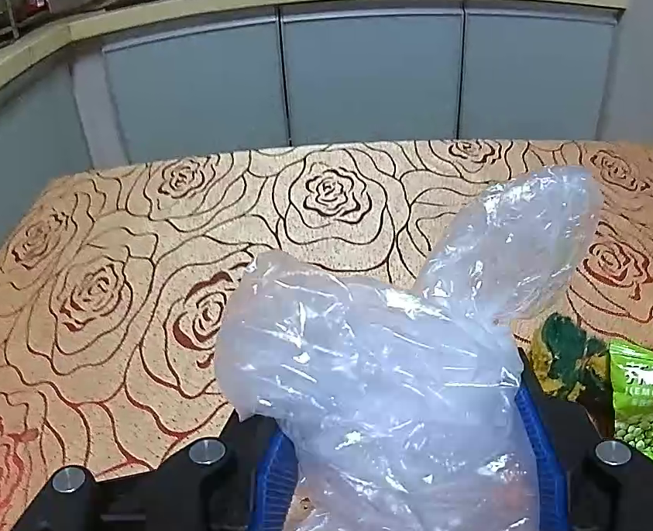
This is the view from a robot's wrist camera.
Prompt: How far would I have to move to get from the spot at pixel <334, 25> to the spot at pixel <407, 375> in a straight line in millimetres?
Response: approx 875 mm

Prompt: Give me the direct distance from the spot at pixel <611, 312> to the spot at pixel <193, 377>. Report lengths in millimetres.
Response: Just about 240 mm.

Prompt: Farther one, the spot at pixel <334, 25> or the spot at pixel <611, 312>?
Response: The spot at pixel <334, 25> is the more distant one.

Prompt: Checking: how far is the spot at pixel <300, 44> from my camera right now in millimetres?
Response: I'd estimate 841 mm.

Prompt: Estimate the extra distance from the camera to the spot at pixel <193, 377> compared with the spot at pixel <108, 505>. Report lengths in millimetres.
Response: 171 mm farther.

